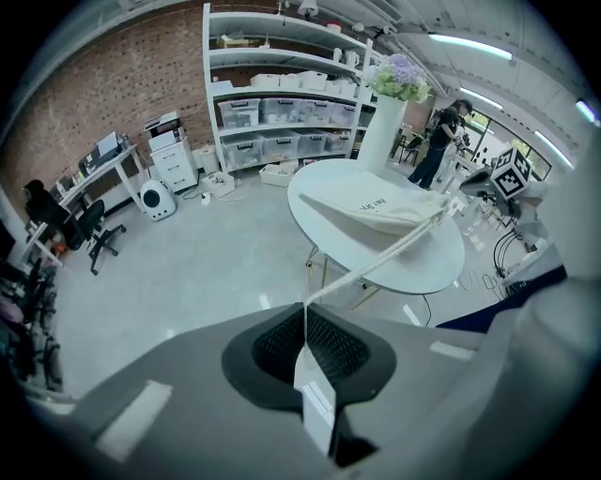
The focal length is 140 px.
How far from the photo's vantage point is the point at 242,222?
1141 mm

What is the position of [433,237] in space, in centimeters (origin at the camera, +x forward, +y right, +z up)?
(24.9, 28.8, -0.2)

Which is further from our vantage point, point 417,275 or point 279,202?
point 279,202

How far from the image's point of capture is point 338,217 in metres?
0.249

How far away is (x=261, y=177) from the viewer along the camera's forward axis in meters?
1.520

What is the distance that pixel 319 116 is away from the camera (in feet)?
4.823

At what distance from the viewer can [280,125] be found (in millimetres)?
1374

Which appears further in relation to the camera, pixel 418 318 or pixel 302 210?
pixel 418 318

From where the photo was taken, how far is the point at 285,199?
1384 millimetres

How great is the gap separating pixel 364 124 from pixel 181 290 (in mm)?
3075

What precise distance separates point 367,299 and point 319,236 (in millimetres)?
760

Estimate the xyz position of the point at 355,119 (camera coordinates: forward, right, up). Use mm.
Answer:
(1693, 782, 1766)

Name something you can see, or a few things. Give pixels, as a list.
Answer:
- bag [377, 207]
- string [377, 262]

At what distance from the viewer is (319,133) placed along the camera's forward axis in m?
1.634

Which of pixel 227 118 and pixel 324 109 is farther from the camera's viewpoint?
pixel 324 109

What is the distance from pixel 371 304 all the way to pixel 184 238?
147.8cm

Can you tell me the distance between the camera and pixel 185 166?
1.227 meters

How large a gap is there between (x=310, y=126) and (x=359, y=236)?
1.907 metres
